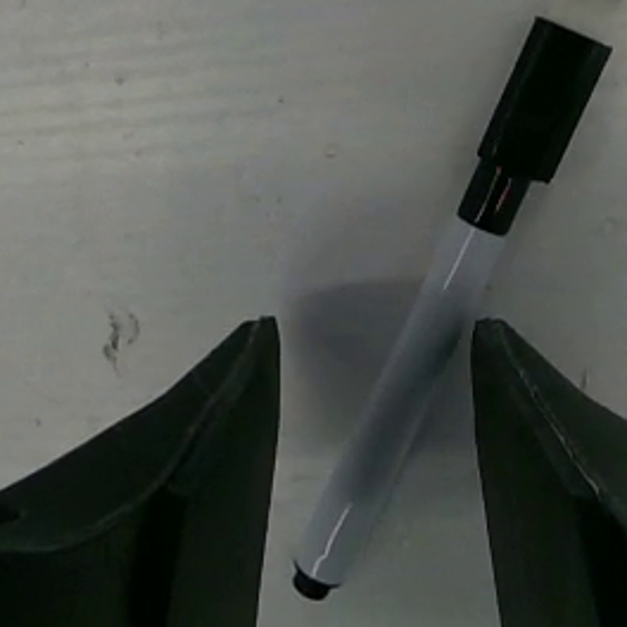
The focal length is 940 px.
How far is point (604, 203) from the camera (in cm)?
15.2
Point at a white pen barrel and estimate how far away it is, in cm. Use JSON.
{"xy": [359, 485], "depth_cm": 15.6}
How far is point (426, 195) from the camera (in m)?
0.154
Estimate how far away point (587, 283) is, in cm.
15.4
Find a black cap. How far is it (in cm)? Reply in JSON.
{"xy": [556, 72], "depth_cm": 13.8}
